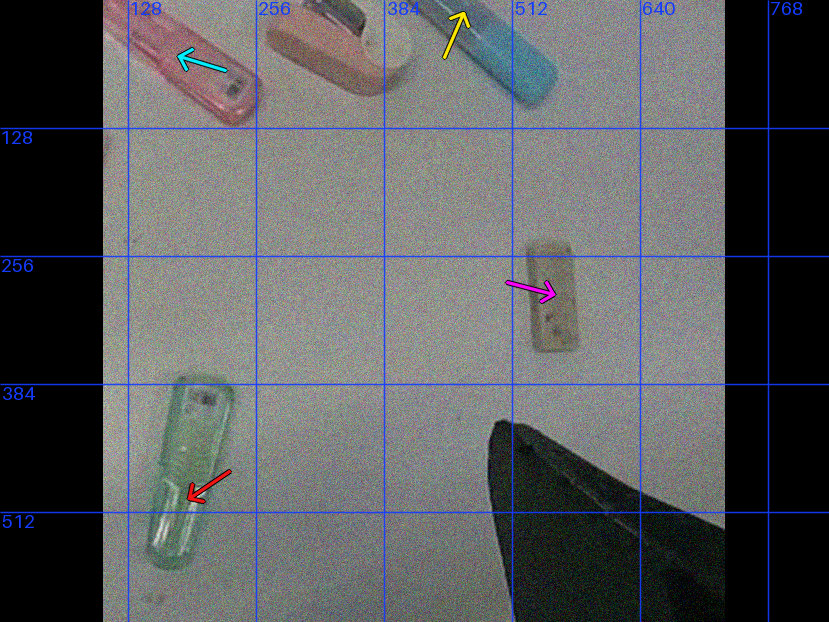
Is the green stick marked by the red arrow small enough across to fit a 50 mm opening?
Yes.
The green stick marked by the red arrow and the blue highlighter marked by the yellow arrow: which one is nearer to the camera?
The green stick.
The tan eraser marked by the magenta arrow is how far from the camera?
419 mm.
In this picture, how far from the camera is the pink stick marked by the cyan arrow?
389 mm.
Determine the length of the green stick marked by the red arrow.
86 mm.
